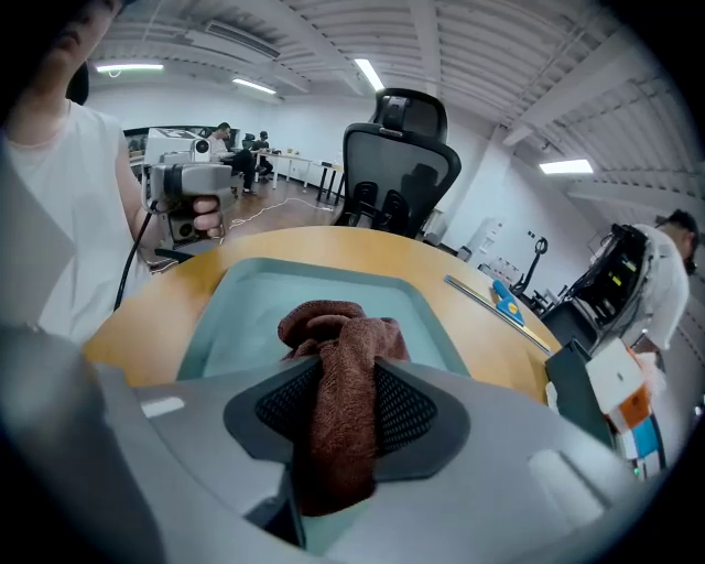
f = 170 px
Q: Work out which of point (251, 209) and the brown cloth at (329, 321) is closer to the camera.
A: the brown cloth at (329, 321)
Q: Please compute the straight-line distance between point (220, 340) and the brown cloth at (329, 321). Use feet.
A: ~0.3 ft
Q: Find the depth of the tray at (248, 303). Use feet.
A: ~0.5 ft
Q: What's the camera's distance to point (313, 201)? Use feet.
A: ~10.8 ft
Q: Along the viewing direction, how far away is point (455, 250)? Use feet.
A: ~11.5 ft
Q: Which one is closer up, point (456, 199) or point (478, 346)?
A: point (478, 346)
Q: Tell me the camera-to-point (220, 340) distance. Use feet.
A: ~0.4 ft
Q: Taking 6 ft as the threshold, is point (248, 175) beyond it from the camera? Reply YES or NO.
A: YES
